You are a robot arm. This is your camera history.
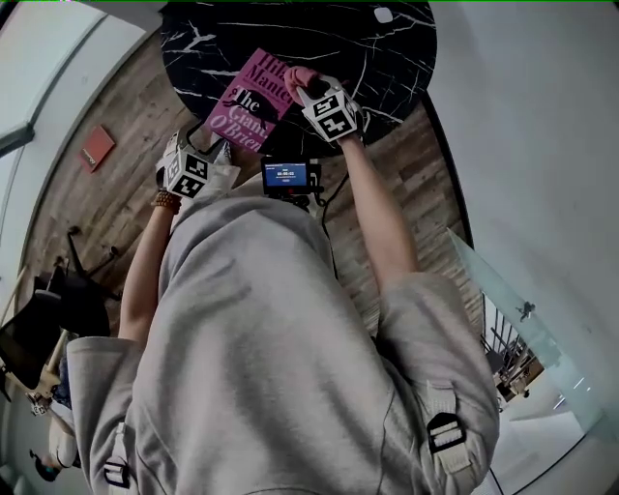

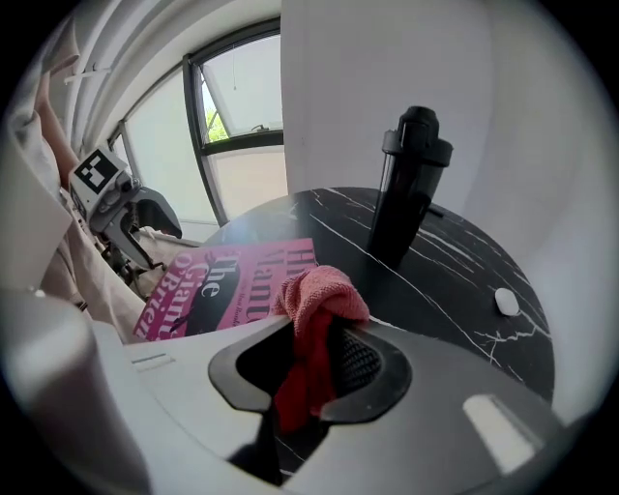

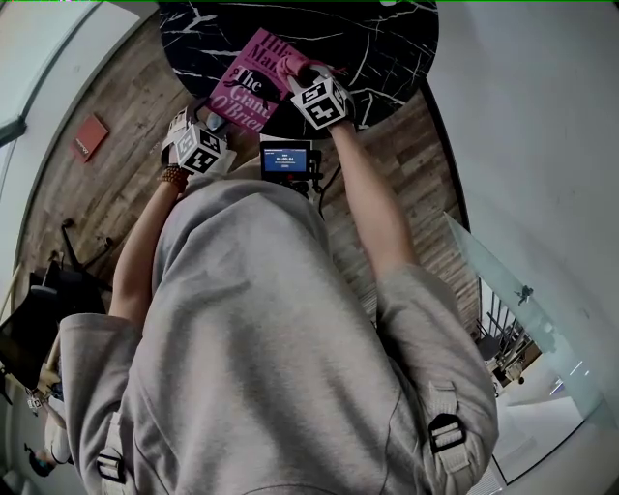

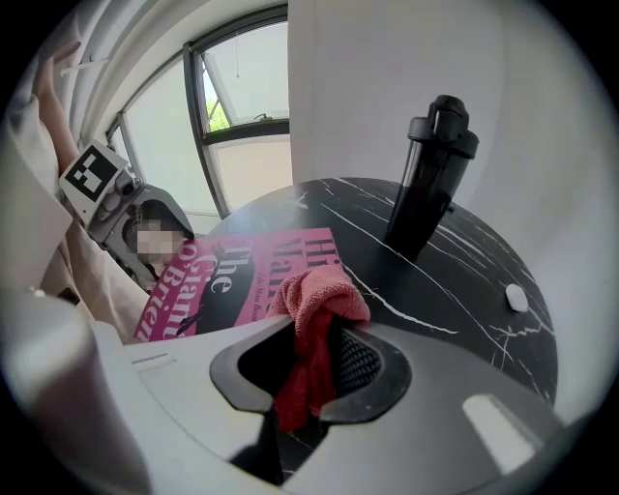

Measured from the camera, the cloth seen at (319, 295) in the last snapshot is 3 in away.
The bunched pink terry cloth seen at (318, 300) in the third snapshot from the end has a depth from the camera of 3 in.
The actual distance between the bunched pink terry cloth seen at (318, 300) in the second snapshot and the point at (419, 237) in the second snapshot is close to 12 in.
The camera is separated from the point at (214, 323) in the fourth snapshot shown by 4 in.
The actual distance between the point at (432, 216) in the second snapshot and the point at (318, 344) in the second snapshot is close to 18 in.
